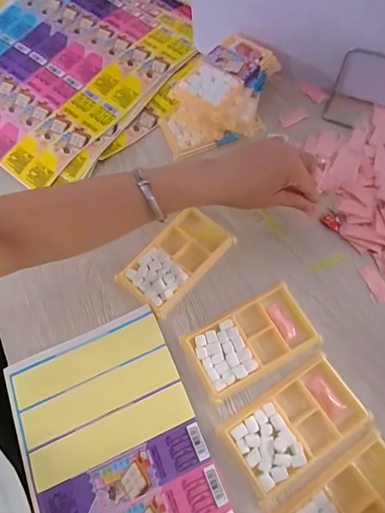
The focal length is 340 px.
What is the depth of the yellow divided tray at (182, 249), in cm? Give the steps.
Edges: (213, 220), (137, 300)
Physical size ≈ 13.3 cm
Size in pixels = √((213 - 137)² + (300 - 220)²) = 110 px
Distance from the camera = focal length · physical size / size in pixels = 340 · 13.3 / 110 = 41.1 cm
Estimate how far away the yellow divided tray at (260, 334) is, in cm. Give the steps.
Edges: (195, 372), (303, 313)
Physical size ≈ 13.4 cm
Size in pixels = √((303 - 195)² + (372 - 313)²) = 123 px
Distance from the camera = focal length · physical size / size in pixels = 340 · 13.4 / 123 = 37.0 cm
